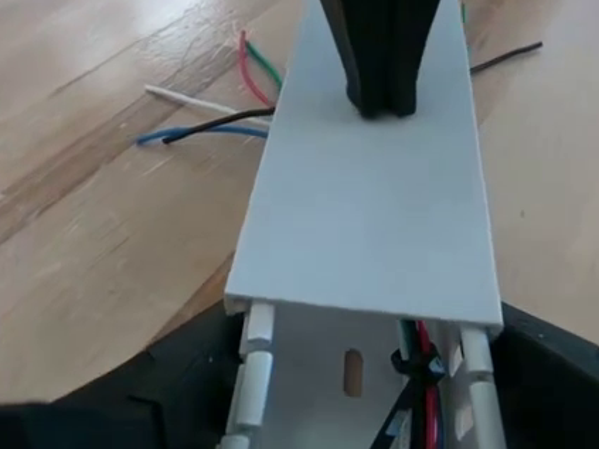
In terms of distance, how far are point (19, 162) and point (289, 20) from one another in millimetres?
155

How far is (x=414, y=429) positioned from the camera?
3.92 inches

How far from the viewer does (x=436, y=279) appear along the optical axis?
0.283ft

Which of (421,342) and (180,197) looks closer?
(421,342)

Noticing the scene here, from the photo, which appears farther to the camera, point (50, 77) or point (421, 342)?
point (50, 77)

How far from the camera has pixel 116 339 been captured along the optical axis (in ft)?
0.467

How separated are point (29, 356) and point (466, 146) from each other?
0.453ft

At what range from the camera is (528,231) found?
0.535ft

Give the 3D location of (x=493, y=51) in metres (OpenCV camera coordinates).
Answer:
(0.101, -0.090, 0.234)

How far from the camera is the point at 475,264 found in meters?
0.088

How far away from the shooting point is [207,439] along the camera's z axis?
2.95 inches

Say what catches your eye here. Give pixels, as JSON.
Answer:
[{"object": "cables", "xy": [419, 401]}]

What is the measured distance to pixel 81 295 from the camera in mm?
153

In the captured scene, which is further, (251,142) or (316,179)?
(251,142)

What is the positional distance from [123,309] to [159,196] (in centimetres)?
4.9

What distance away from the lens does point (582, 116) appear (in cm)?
20.2

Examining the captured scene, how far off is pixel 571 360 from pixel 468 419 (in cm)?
2.0

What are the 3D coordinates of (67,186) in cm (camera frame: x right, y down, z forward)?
(-9.1, -1.5, 18.4)
